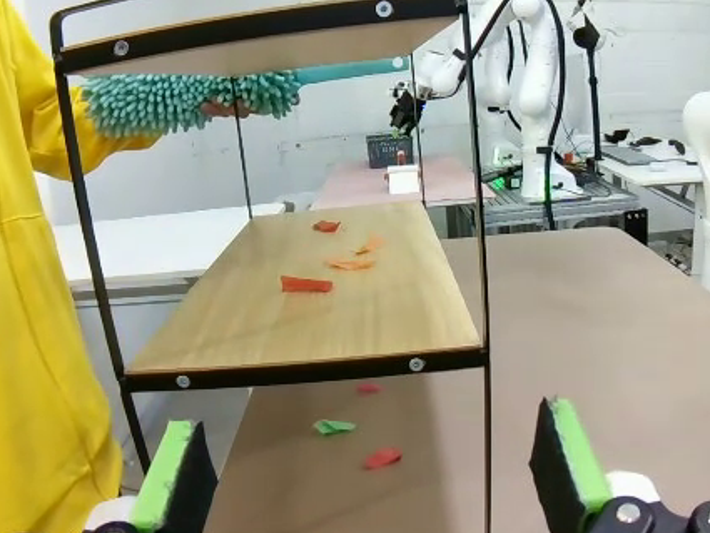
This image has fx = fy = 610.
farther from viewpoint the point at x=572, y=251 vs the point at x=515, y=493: point at x=572, y=251
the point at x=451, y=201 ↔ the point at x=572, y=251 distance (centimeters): 95
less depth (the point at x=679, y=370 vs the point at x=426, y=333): point at x=426, y=333
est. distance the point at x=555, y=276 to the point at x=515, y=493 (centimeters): 50
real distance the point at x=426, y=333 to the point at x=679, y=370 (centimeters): 38
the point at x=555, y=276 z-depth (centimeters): 87
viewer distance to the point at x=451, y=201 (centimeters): 189
